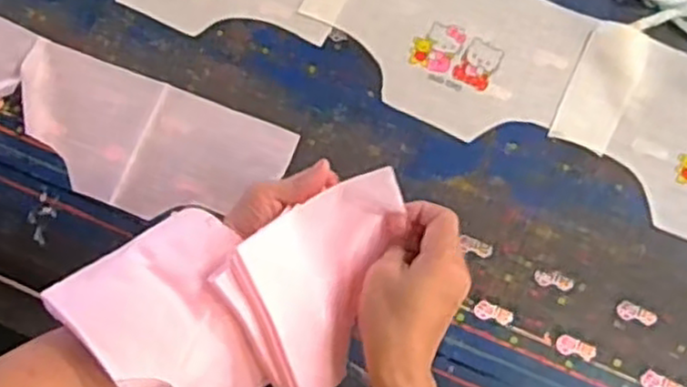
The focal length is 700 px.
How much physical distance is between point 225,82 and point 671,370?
0.484m

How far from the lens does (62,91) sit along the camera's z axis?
2.209 ft

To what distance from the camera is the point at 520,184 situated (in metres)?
0.682

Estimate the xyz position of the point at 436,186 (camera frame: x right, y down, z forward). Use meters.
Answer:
(0.083, -0.005, 0.674)

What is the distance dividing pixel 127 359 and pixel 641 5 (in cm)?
59.3

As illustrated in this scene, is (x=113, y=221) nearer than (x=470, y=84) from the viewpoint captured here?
Yes

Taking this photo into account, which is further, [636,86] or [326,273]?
[636,86]

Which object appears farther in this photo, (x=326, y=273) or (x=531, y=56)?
(x=531, y=56)

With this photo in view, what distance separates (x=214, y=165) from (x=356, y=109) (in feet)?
0.487

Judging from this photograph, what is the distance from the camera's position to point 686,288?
656 millimetres

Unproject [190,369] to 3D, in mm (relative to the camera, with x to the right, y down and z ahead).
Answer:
(-108, 123, 471)

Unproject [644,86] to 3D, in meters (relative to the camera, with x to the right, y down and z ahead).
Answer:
(0.279, -0.097, 0.714)

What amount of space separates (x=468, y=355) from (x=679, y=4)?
1.312 feet

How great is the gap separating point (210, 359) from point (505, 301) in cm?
29.1

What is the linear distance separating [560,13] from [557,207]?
195mm

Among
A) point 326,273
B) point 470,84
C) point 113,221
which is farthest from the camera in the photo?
point 470,84

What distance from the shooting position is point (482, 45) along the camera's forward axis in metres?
0.722

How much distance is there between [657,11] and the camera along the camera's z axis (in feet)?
2.423

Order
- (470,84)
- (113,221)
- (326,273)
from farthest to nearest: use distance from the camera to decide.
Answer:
(470,84), (113,221), (326,273)

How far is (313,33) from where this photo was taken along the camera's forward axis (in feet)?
2.344

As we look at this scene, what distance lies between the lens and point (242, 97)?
69.4 centimetres

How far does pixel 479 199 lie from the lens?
0.673 metres

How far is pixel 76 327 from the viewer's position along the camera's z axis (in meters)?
0.449
